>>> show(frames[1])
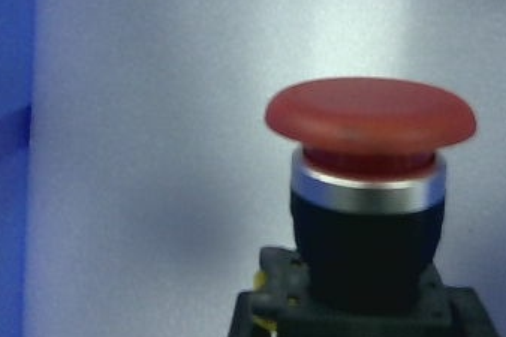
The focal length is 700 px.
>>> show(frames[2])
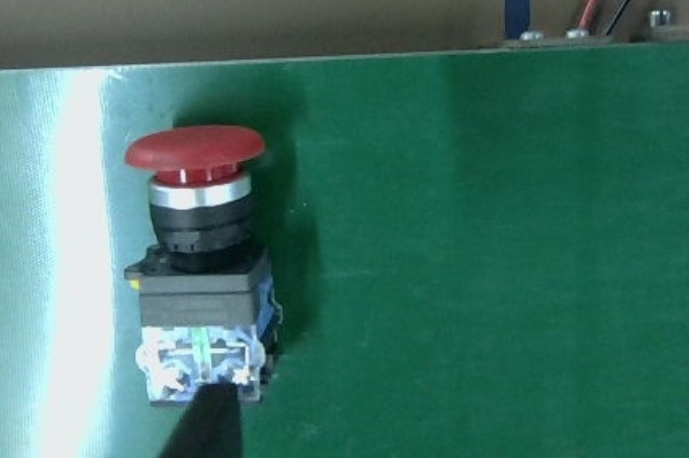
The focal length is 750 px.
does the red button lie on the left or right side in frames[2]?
Left
